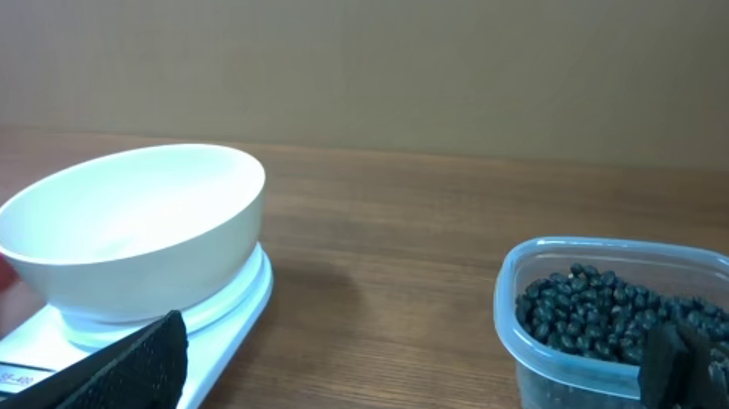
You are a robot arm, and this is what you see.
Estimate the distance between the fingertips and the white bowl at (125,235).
377 millimetres.

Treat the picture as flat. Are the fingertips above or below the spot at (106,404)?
Above.

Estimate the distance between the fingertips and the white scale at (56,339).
337 millimetres.

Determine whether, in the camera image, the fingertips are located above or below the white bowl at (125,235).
Below.

